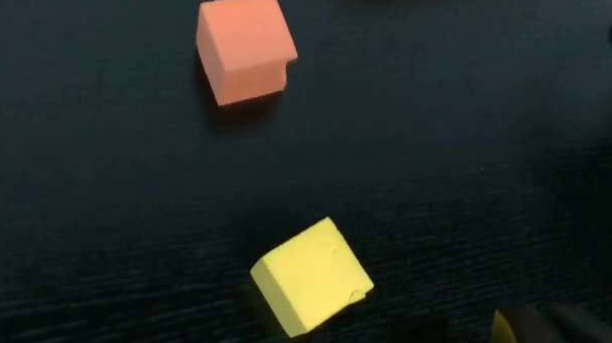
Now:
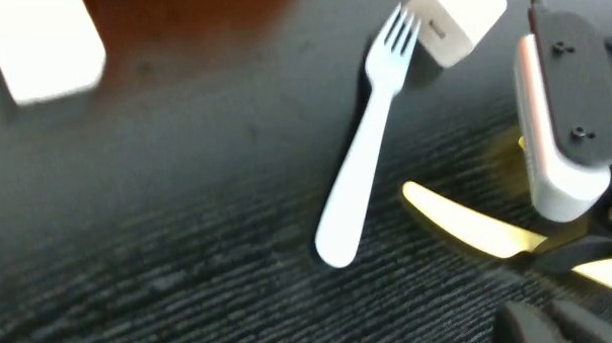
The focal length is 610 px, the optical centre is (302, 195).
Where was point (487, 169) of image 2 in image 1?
out of view
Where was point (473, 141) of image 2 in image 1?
out of view
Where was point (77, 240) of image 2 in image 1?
[417, 30]
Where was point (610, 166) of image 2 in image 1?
out of view
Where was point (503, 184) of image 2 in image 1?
out of view
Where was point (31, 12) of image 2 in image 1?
out of view
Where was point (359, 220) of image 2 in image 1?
out of view
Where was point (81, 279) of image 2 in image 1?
[417, 56]
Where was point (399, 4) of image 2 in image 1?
out of view
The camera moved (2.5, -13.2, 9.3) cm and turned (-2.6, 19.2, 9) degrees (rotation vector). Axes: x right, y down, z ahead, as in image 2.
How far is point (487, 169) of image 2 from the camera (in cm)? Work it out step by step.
Match in image 1: out of view, so can't triangulate
Depth by eye: about 39.4 cm
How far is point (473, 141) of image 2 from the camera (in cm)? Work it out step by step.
Match in image 1: out of view, so can't triangulate
Depth by eye: about 39.7 cm
